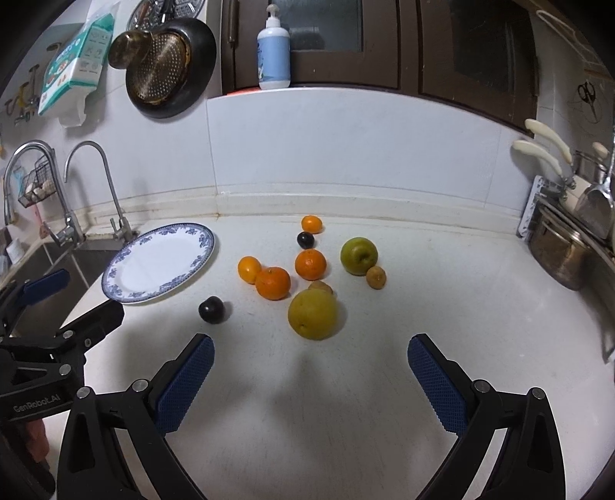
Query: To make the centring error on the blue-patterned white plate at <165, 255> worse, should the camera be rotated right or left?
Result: Right
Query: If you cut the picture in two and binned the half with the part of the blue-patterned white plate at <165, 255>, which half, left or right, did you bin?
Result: Left
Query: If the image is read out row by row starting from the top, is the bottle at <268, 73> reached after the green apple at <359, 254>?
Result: No
